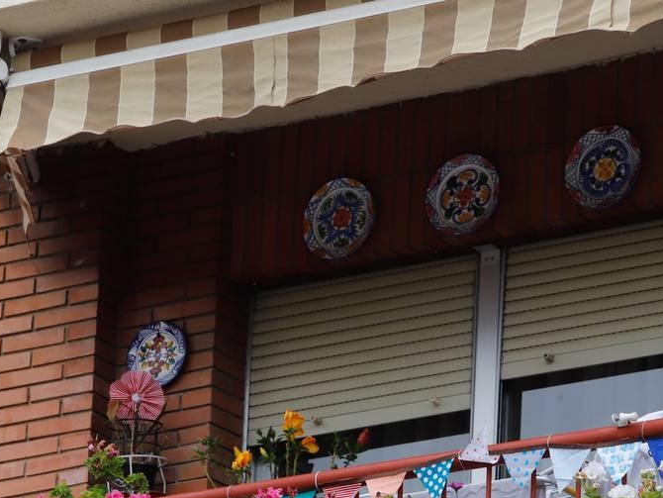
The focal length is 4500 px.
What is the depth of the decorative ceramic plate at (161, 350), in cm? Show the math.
Endpoints: (175, 323), (148, 374)
Actual span ≈ 27.6 cm
Span in the image = √((175 − 148)² + (374 − 323)²) = 58 px
Depth = focal length × actual span ÷ span in the image = 4500 × 27.6 ÷ 58 = 2141.4 cm
